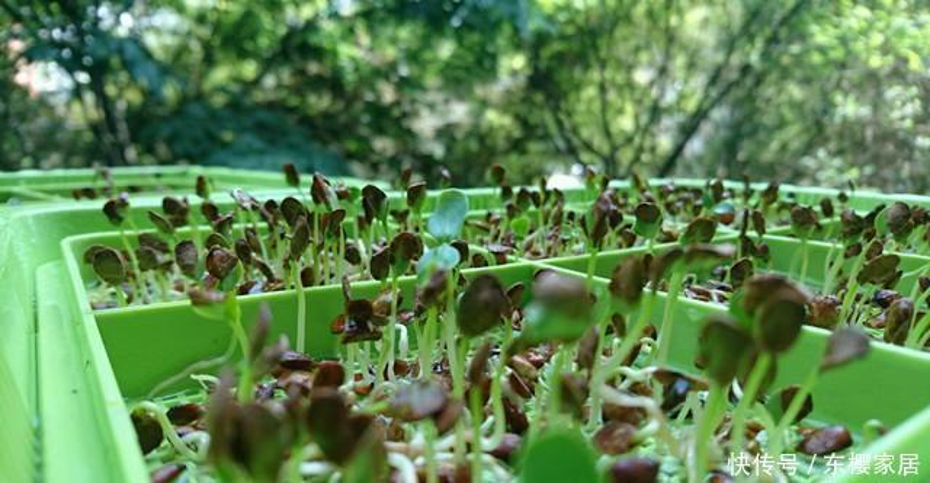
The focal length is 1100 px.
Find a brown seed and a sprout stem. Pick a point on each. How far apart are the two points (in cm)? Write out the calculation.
Brown seed: at (826, 441), depth ≈ 16.4 cm
Sprout stem: at (749, 400), depth ≈ 14.2 cm
Difference across the image ≈ 2.0 cm
Depth difference = 16.4 − 14.2 = 2.2 cm
Total distance = √(difference across the image² + depth difference²) = √(2.0² + 2.2²) = 3.0 cm
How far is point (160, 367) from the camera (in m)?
0.20
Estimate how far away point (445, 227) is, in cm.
19.6
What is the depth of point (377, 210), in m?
0.22
